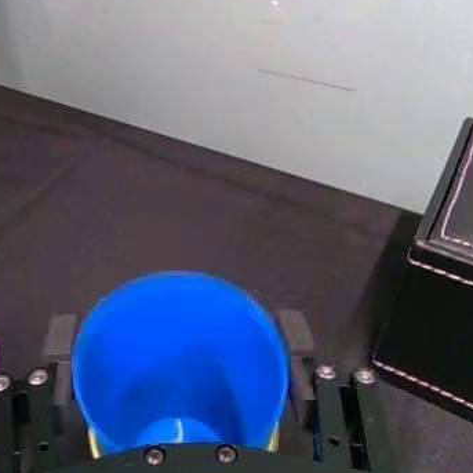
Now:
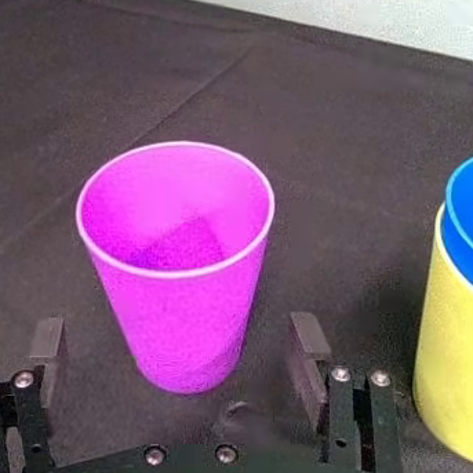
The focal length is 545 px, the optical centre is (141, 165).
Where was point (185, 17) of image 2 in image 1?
[34, 119]
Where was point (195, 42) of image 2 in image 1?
[37, 147]
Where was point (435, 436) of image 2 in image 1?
out of view
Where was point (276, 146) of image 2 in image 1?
[84, 262]
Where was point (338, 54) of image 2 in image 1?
[160, 162]
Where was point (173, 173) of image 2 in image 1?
out of view
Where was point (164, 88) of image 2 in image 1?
out of view
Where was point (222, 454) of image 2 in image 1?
on the gripper
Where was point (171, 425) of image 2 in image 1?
out of view
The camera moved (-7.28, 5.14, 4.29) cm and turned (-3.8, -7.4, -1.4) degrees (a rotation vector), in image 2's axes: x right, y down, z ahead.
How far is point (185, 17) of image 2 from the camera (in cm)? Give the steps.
Match in image 1: (34, 119)
Lens distortion: small
Without the rotation = (34, 119) rotated by (3.8, 7.4, 1.4) degrees = (107, 82)
Disparity in x = 107 - 185 = -78 px
Pixels from centre = 107 - 141 = -34 px
Depth = (focal length * move right - pixels from centre * move ahead) / disparity = (545 * (-7.28) - (-34) * 4.29) / (-78) = (-3967.6 - (-145.86)) / (-78) = -3821.74 / (-78) = 49.0 cm
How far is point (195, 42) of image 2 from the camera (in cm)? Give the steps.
Match in image 1: (37, 147)
Lens distortion: small
Without the rotation = (37, 147) rotated by (3.8, 7.4, 1.4) degrees = (109, 110)
Disparity in x = 109 - 195 = -86 px
Pixels from centre = 109 - 141 = -32 px
Depth = (focal length * move right - pixels from centre * move ahead) / disparity = (545 * (-7.28) - (-32) * 4.29) / (-86) = (-3967.6 - (-137.28)) / (-86) = -3830.32 / (-86) = 44.5 cm
